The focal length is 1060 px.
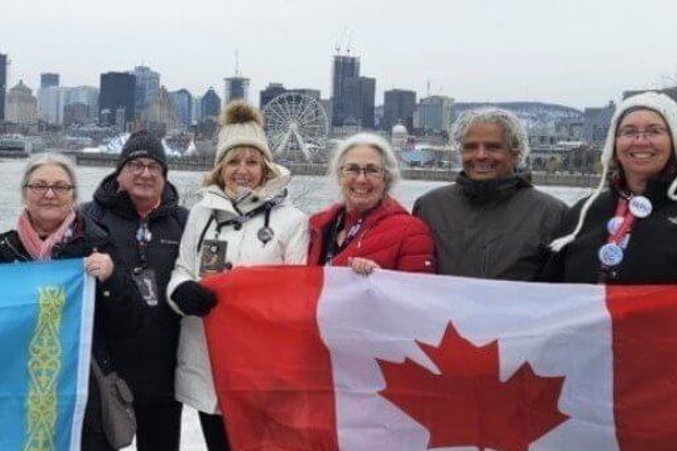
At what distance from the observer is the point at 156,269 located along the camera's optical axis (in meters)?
4.30

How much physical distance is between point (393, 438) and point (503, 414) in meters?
0.43

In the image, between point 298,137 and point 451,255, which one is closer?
point 451,255

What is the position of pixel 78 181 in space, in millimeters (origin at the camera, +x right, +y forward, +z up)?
(-1009, 4033, 173)

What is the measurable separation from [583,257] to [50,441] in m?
2.08

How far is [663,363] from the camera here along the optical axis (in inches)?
157

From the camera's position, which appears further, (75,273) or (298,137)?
(298,137)

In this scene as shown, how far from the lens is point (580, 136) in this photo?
60144 mm

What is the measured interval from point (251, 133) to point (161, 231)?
1.81ft

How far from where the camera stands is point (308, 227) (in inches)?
177

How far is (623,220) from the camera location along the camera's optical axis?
401 cm

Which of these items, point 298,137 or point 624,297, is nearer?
point 624,297

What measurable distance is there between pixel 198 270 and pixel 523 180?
4.34 feet

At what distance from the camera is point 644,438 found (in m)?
4.05

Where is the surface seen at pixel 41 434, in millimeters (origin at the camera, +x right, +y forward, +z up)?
(-1083, 3767, -769)

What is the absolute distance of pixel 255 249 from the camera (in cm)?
438

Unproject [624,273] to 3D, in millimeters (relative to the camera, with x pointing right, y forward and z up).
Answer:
(1007, 4032, -174)

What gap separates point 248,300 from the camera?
434 cm

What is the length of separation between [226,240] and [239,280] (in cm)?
17

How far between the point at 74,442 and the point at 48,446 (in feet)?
0.32

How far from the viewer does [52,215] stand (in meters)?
3.98
